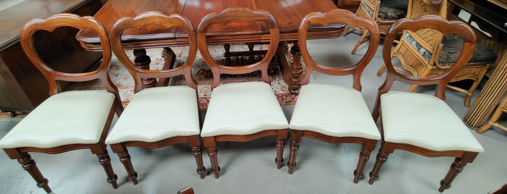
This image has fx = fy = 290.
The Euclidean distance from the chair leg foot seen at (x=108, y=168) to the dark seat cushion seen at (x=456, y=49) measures 2.43 metres.
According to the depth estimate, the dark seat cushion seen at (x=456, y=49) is 2.10 metres from the camera.
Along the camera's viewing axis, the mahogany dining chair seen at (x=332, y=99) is 1.61 metres out.
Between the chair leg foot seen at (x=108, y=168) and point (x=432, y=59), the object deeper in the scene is point (x=432, y=59).
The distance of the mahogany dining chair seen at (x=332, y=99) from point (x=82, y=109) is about 1.35 metres.
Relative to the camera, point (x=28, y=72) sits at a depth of 2.03 metres.
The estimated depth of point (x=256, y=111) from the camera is 1.53 metres.
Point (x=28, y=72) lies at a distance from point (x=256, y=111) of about 1.69 metres.
